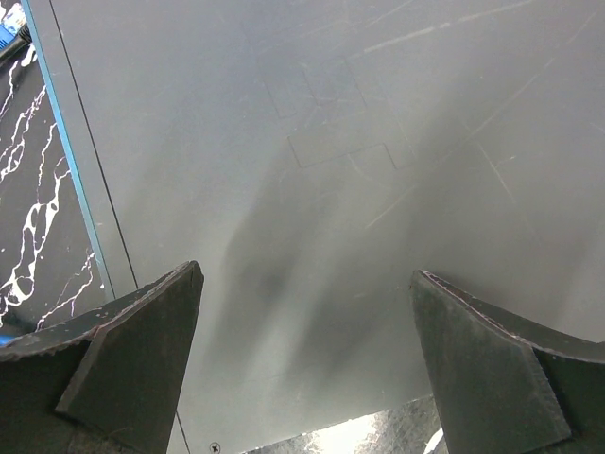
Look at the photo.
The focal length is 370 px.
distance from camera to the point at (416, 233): 6 inches.
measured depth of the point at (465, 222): 6 inches.
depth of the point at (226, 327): 7 inches.
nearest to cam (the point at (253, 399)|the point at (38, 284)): The point at (253, 399).
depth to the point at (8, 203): 11 inches.
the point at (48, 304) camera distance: 10 inches.
